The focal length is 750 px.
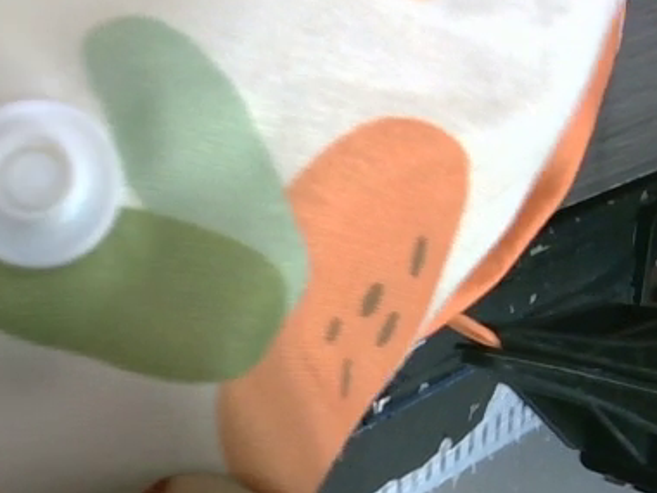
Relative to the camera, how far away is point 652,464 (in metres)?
0.265

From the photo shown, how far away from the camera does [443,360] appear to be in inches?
15.89

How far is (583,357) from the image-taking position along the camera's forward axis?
9.10 inches

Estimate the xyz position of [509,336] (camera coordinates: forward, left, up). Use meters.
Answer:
(0.234, -0.052, -0.027)

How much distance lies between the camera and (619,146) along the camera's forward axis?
0.455m

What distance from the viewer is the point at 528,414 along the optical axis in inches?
18.62

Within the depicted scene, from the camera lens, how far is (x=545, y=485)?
0.513m

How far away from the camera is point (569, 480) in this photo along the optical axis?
1.743 feet

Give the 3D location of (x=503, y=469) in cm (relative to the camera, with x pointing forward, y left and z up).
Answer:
(47.5, -10.5, -13.7)

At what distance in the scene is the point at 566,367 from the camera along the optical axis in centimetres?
23.0

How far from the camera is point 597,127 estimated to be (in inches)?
17.17

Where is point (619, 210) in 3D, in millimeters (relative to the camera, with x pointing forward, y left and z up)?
(473, -164, 19)
